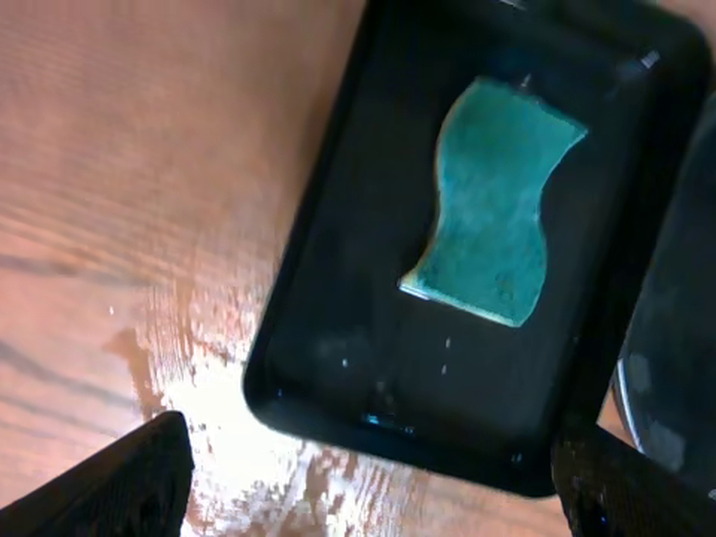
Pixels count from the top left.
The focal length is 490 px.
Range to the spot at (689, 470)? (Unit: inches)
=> 11.9
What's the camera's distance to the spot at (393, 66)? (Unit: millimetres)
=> 269
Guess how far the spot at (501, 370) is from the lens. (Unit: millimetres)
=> 284
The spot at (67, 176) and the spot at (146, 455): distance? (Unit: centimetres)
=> 22.7
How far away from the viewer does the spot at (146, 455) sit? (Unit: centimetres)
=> 7.9
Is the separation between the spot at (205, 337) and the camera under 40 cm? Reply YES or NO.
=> YES
